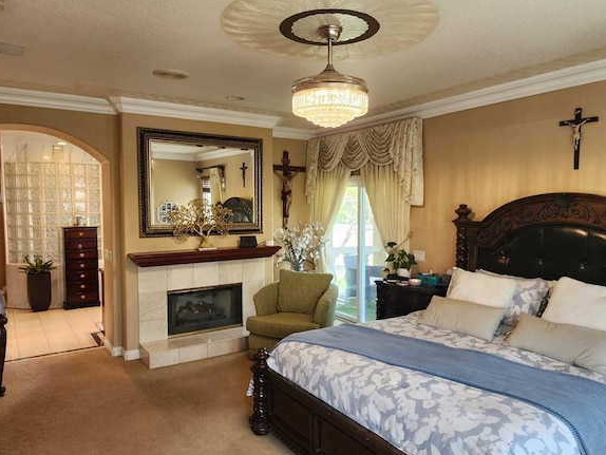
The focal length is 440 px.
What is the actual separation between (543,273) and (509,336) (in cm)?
83

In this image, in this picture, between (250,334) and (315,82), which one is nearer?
(315,82)

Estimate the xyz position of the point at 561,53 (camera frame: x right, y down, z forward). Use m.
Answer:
(1.76, -1.19, 2.98)

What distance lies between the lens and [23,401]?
11.8ft

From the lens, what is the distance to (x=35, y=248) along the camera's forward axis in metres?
6.82

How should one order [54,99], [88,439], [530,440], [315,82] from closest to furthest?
[530,440] → [315,82] → [88,439] → [54,99]

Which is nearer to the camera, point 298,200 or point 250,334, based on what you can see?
point 250,334

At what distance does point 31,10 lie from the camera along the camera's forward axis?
92.3 inches

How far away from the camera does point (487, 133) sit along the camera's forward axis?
13.0 feet

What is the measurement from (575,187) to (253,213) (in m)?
3.28

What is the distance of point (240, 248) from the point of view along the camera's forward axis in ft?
16.4

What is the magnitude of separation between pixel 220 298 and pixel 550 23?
13.4ft

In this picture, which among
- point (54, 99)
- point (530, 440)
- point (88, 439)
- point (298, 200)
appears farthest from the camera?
point (298, 200)

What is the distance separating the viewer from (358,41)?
2.74m

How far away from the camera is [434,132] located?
14.6ft

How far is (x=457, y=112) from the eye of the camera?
4221 millimetres

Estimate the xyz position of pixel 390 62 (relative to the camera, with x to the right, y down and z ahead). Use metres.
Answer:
(0.64, -1.20, 3.19)

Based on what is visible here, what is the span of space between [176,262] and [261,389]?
1.95m

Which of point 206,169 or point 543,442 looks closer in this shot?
point 543,442

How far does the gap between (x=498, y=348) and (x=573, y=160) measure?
1649mm

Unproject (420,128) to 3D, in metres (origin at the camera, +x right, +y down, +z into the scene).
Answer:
(1.22, -1.03, 4.53)

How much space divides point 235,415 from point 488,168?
3010mm

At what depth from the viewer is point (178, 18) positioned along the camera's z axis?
2449 millimetres
